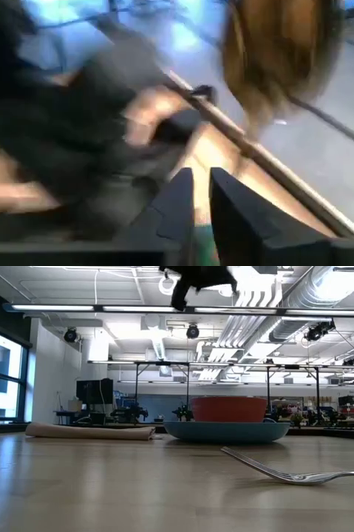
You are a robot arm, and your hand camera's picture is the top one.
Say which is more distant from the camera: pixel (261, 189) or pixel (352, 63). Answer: Pixel (352, 63) lies farther out.
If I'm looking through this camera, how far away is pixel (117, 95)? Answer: Estimated at 7.0 inches.
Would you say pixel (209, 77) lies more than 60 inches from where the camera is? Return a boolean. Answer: true
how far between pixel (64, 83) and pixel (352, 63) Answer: ~117.7 inches
